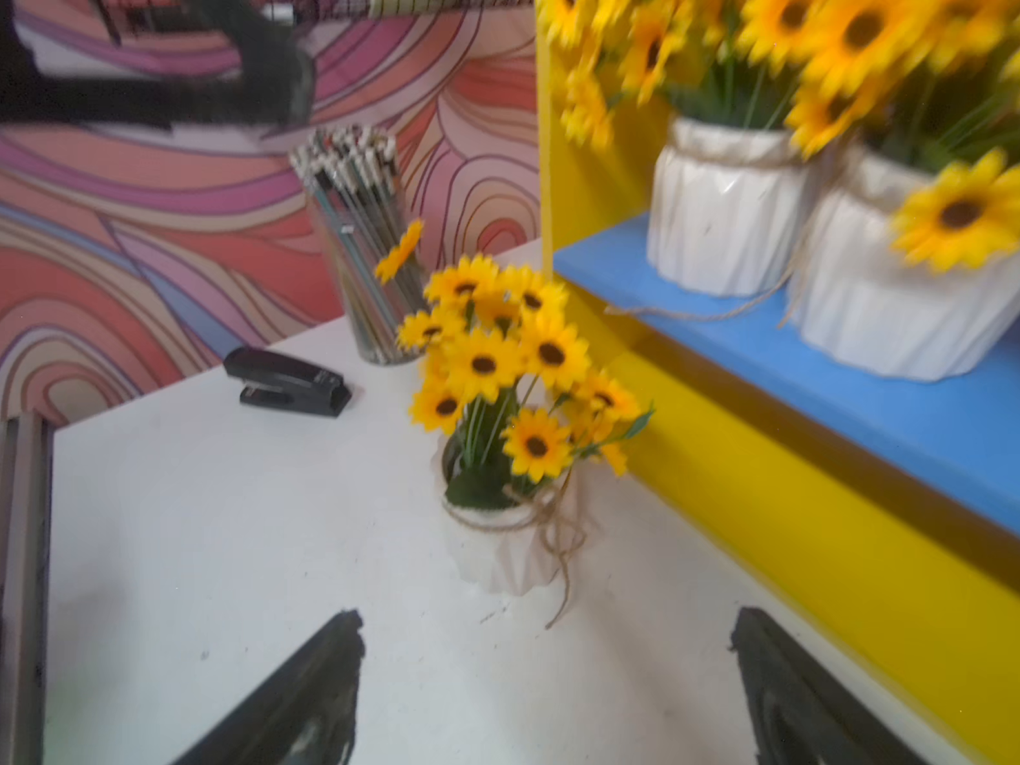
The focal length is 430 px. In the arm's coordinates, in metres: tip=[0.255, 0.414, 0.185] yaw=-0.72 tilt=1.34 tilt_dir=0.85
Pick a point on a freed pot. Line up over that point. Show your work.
Freed pot: at (510, 544)
Going straight down, the gripper lands: below the picture
Gap right in the picture ≈ -0.026 m
Gap up in the picture ≈ 0.099 m
Picture right, in the arm's axes = (cos(yaw), sin(yaw)) = (cos(-0.72), sin(-0.72)) = (0.752, -0.659)
Picture up, in the arm's axes = (-sin(yaw), cos(yaw)) = (0.659, 0.752)
Move = gap right × picture right + gap up × picture up = -0.026 × (0.752, -0.659) + 0.099 × (0.659, 0.752) = (0.046, 0.092) m
Goal = tip + move = (0.255, 0.414) + (0.046, 0.092) = (0.301, 0.506) m
Distance to move = √(0.046² + 0.092²) = 0.103 m
Lined up to begin with (within 0.02 m)? 0.103 ≥ 0.02, so no
